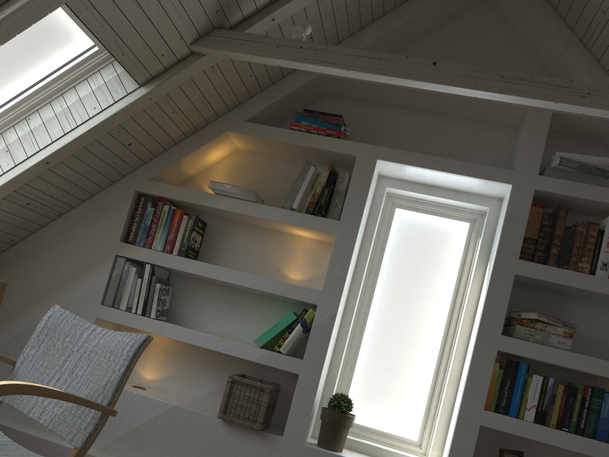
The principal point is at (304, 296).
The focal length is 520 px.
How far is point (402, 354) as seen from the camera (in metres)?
2.62

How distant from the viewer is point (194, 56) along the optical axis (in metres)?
2.08

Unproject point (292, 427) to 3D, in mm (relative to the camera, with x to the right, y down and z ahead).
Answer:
(-51, 576, 2301)

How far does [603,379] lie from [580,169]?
90cm

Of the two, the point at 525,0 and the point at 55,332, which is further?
the point at 525,0

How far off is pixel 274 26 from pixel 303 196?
28.2 inches

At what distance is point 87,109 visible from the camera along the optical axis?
2.13 metres

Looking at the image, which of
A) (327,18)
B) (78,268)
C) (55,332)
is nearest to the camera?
(55,332)

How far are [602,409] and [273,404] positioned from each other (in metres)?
1.41

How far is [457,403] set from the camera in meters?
2.31

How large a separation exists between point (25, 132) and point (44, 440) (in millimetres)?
1363

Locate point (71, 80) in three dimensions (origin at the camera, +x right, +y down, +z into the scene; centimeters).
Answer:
(-95, -88, 214)

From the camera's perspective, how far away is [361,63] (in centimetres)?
190

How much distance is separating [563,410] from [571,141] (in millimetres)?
1250

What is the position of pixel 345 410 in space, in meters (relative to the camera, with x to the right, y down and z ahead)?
(0.18, 0.51, 2.32)

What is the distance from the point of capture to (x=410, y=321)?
8.63 ft

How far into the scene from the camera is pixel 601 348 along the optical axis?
2.31 meters

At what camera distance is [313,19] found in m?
2.26

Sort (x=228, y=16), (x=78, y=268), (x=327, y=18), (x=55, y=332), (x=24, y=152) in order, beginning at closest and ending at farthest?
1. (x=55, y=332)
2. (x=228, y=16)
3. (x=24, y=152)
4. (x=327, y=18)
5. (x=78, y=268)

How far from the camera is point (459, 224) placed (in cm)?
265

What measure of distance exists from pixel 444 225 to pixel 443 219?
32 mm

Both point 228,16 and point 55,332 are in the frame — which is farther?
point 228,16

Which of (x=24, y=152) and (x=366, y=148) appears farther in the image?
(x=366, y=148)
